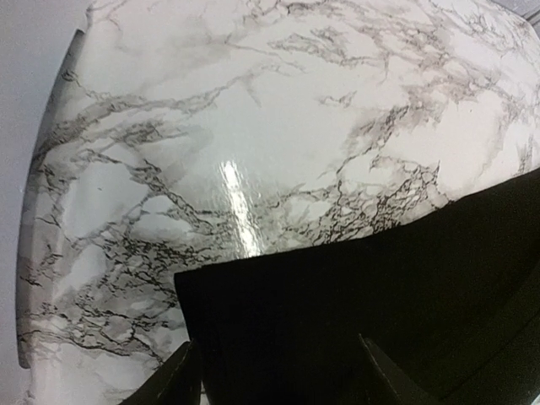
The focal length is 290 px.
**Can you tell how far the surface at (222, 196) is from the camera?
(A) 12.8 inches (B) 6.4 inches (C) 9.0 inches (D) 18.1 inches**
(B) 6.4 inches

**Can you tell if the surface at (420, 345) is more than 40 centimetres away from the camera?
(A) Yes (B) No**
(B) No

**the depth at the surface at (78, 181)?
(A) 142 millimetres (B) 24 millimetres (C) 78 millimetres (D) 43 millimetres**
(A) 142 millimetres

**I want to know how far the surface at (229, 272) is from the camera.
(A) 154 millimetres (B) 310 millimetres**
(A) 154 millimetres

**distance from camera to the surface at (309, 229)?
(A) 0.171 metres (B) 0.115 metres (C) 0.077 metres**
(A) 0.171 metres

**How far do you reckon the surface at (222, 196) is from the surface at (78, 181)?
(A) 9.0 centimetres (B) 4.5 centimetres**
(A) 9.0 centimetres

